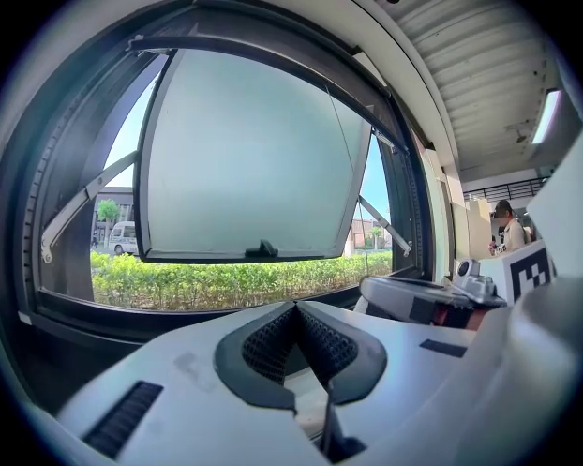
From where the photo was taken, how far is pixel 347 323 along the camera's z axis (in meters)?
0.067

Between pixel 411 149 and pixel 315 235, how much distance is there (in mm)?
520

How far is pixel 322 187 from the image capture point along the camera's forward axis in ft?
1.793

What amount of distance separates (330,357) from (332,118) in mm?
678

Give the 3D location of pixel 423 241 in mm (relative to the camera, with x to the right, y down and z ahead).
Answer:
(430, 28, 363)

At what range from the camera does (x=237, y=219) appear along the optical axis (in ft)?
1.438

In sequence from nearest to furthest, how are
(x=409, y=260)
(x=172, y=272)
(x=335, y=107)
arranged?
(x=409, y=260) → (x=335, y=107) → (x=172, y=272)

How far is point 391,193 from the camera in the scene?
1.584 ft

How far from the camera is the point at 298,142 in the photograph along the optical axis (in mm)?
446

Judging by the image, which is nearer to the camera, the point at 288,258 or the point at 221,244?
the point at 221,244

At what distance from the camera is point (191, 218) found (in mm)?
374

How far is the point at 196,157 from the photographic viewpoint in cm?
32.8

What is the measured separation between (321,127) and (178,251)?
0.663 metres

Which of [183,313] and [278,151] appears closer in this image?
[183,313]

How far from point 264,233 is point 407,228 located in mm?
504

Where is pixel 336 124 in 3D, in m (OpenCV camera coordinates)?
(0.185, -0.446, 0.480)

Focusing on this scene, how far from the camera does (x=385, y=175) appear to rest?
500mm

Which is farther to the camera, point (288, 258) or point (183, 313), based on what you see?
point (288, 258)

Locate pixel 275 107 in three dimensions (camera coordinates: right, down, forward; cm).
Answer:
(-5.4, -40.9, 37.0)

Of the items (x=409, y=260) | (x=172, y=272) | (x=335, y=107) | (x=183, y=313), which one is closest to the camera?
(x=183, y=313)

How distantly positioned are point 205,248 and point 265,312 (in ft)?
1.375

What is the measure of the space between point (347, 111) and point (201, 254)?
799 mm

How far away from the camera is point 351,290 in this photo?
0.201 m
